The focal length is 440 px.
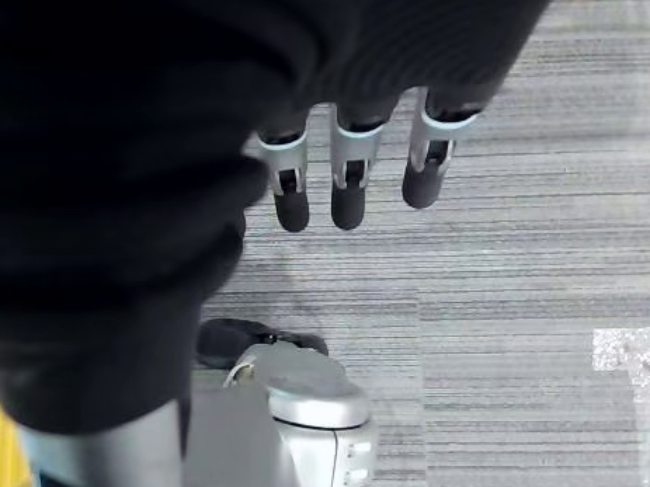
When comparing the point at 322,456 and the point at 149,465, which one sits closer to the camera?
the point at 149,465

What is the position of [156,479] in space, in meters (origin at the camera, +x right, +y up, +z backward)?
(-0.033, -0.047, -0.080)

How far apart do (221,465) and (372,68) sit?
0.532 ft

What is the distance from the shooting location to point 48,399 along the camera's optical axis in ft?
0.182

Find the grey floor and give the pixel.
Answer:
(570, 279)

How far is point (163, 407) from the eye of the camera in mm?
71

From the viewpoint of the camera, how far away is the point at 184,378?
76 millimetres

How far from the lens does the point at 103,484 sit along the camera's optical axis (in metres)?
0.069

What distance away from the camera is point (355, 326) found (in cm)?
63.8

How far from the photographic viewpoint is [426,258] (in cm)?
64.5

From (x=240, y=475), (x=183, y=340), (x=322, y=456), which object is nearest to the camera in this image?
(x=183, y=340)

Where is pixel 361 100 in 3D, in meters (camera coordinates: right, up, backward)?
(0.007, 0.030, -0.098)

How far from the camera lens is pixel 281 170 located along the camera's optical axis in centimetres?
19.1

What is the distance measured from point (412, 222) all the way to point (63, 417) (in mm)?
614

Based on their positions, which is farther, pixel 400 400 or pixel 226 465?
pixel 400 400

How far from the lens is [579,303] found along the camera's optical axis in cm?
64.2

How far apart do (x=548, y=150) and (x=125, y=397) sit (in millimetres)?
693

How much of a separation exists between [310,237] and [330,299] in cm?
9.4
